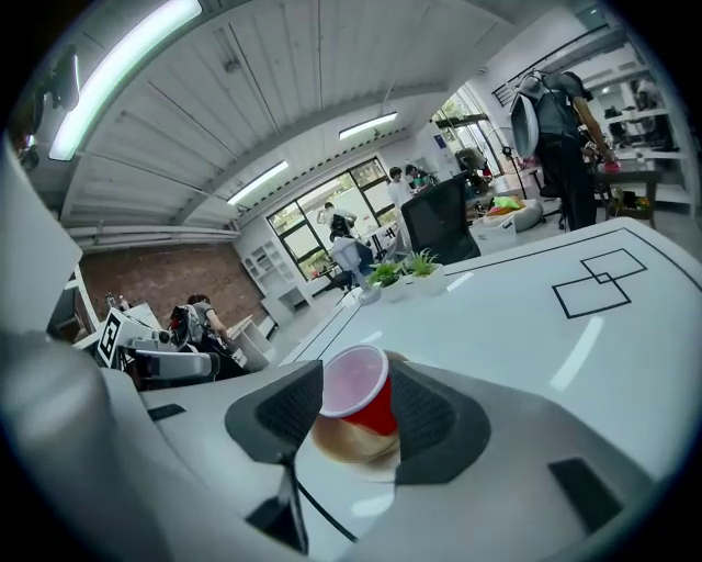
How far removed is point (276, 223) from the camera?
3.911 m

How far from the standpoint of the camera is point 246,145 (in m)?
1.720

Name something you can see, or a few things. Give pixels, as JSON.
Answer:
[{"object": "red plastic cup", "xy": [357, 388]}]

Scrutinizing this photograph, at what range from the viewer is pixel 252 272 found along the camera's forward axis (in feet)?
12.706

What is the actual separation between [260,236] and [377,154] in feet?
12.119

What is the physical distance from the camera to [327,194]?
3901 millimetres

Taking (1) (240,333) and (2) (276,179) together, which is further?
(2) (276,179)

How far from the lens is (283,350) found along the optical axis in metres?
2.396

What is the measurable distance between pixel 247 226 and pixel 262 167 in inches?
70.36

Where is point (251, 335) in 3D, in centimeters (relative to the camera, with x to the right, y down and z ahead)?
(-161.5, 87.4, 237.8)

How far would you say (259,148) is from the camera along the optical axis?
188.0 cm

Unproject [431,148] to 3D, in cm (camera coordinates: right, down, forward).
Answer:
(229.4, -380.9, 374.2)

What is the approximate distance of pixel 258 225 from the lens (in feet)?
12.351

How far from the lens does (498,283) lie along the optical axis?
22.3 centimetres

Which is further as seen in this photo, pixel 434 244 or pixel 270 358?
pixel 270 358

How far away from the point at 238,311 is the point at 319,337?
3.345 m

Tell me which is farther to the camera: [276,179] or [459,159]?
[459,159]

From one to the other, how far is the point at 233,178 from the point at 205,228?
46.41 inches
